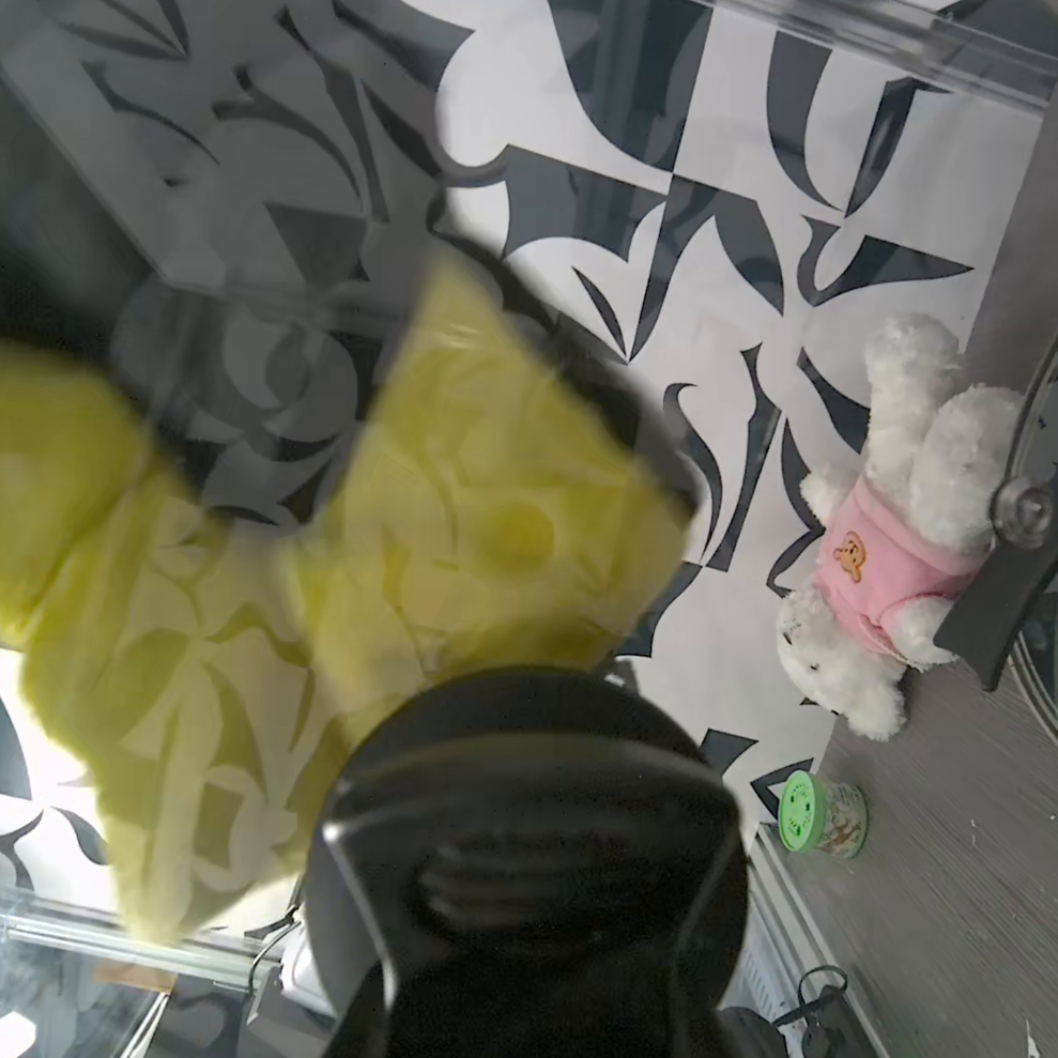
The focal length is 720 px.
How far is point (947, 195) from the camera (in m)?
0.659
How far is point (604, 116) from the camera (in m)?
0.650
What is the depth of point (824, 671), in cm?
59.1
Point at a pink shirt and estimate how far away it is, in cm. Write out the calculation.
Pixel: (876, 569)
Edges: (848, 631), (913, 530)
Apparent span = √((913 − 848)² + (631 − 530)²) = 120 px
Actual span ≈ 8.9 cm
Distance = focal length × actual span ÷ apparent span = 720 × 8.9 ÷ 120 = 53.4 cm
